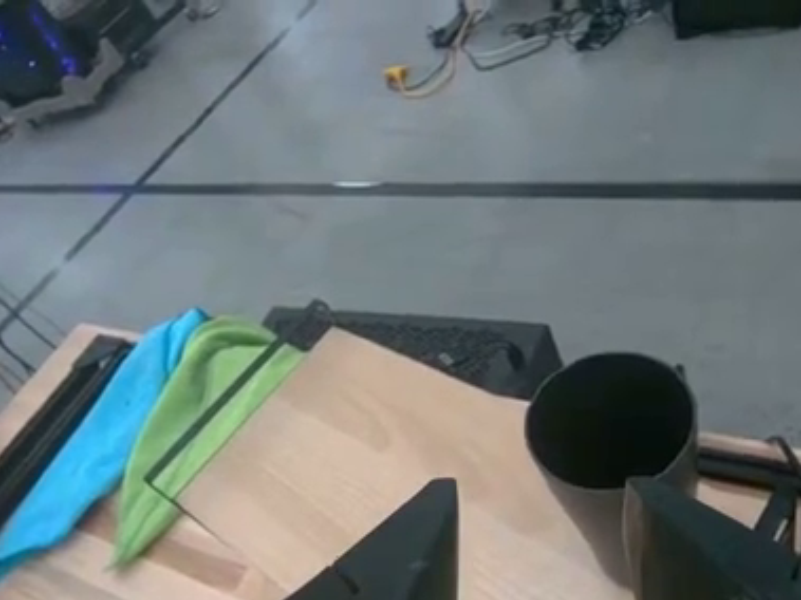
For the fingers to line up with the black cup, the hand should shift 58 millimeters right.
Looking down the gripper's axis, the fingertips are behind the black cup by 229 millimeters.
